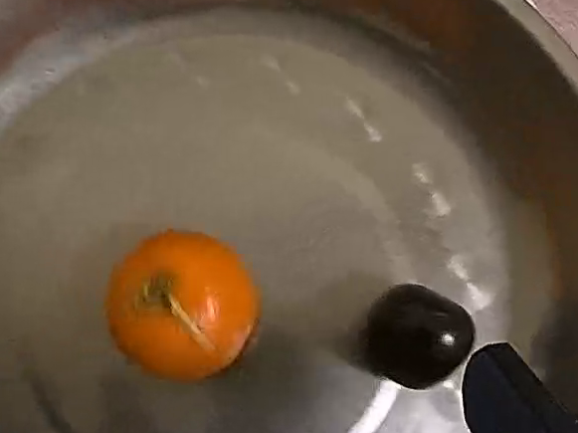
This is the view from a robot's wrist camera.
left or right: which way does the orange located at column 180, row 300 go to reach the dark round fruit located at column 417, row 335?
Right

Is the orange located at column 180, row 300 too wide for a parallel gripper with a 7.1 cm stroke? Reply YES or NO.
NO

